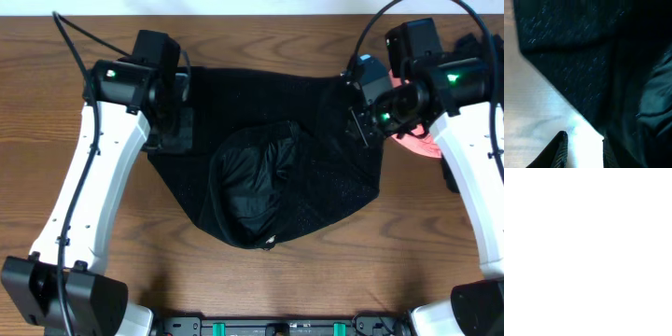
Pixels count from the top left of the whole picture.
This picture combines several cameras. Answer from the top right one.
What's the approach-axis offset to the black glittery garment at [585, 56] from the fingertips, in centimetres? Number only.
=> 19.2
